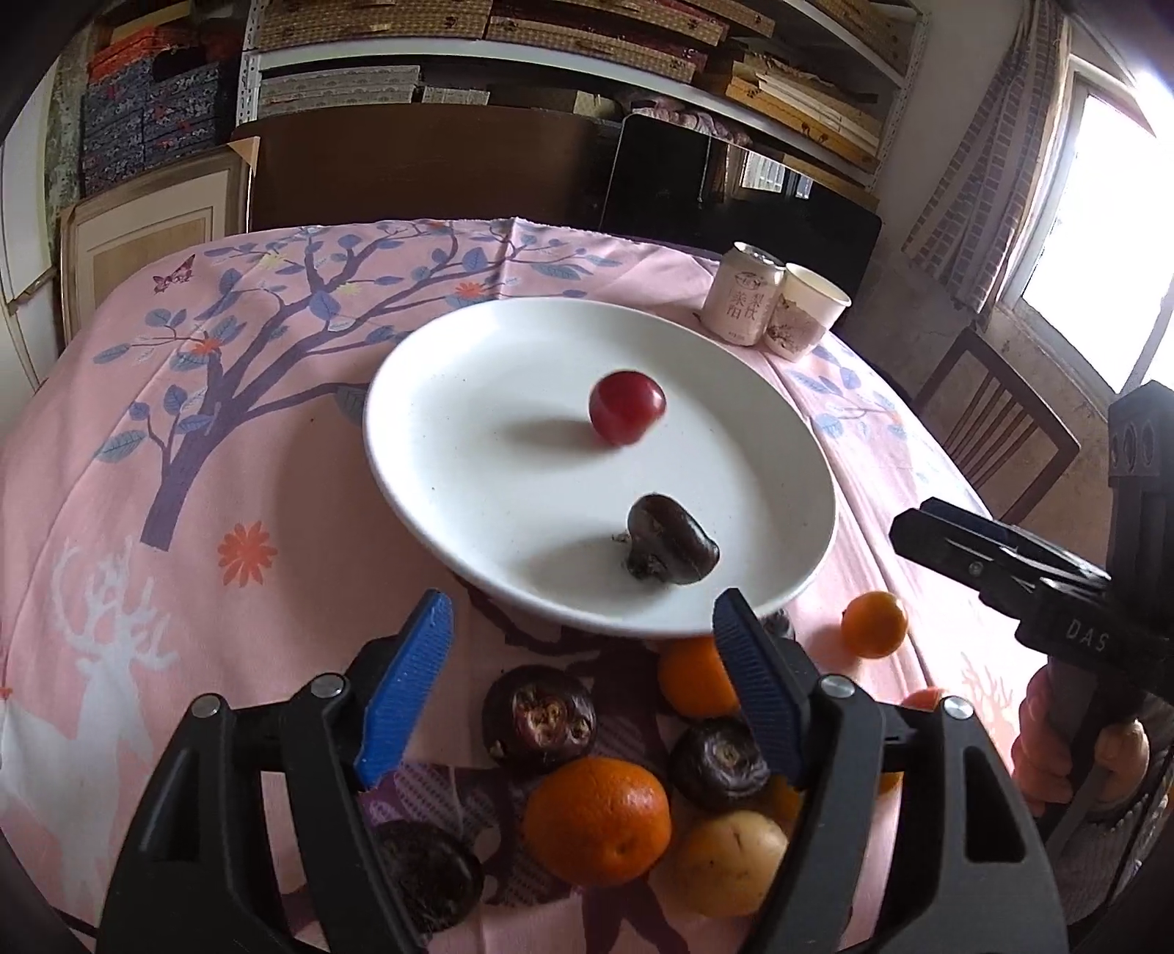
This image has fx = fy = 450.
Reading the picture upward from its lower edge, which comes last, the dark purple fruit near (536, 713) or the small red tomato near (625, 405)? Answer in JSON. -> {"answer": "the small red tomato"}
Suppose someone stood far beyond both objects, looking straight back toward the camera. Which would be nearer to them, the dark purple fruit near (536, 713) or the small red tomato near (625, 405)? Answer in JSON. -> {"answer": "the small red tomato"}
